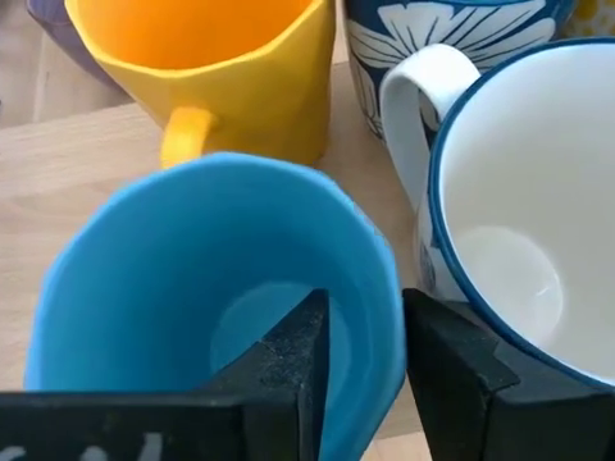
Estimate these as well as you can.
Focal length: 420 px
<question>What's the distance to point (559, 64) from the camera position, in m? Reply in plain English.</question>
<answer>0.105m from the camera.</answer>
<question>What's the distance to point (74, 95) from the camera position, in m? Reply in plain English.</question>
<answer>0.437m from the camera.</answer>
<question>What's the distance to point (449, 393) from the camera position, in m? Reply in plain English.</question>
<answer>0.073m from the camera.</answer>
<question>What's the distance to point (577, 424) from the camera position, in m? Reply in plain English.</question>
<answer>0.041m from the camera.</answer>
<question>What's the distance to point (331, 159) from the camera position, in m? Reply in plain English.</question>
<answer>0.229m from the camera.</answer>
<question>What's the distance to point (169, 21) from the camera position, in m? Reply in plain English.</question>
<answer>0.187m from the camera.</answer>
